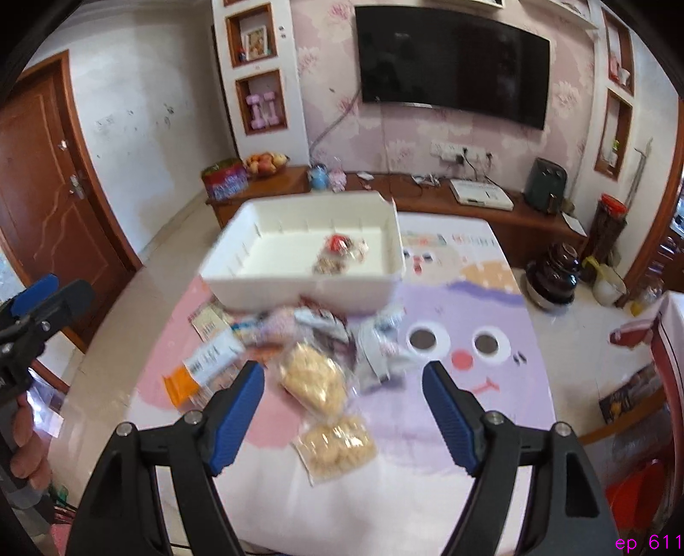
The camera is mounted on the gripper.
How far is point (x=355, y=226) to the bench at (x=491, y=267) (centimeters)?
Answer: 29.5 cm
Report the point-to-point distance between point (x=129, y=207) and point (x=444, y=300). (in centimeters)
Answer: 230.6 cm
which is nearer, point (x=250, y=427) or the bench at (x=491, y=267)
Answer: point (x=250, y=427)
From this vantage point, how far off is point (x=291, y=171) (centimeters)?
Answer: 133.9 cm
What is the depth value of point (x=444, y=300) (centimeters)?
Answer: 40.5 cm
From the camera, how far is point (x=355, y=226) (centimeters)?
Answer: 54.5 cm
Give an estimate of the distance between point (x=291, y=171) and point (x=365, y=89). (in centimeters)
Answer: 63.2 cm
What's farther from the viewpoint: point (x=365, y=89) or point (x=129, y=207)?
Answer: point (x=129, y=207)
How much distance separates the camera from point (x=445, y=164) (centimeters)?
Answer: 134.6 cm
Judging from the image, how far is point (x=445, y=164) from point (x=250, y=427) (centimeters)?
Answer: 159.7 cm
